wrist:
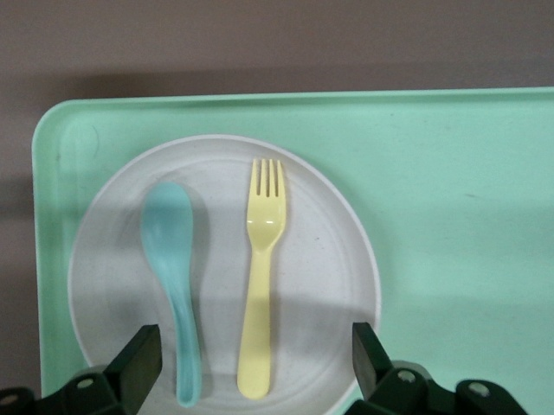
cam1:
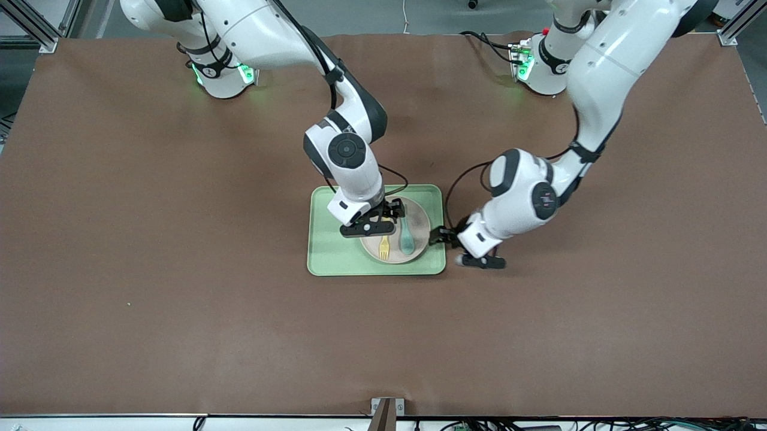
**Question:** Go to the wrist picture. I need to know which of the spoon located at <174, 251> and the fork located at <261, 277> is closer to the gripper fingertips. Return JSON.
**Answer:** {"result": "fork"}

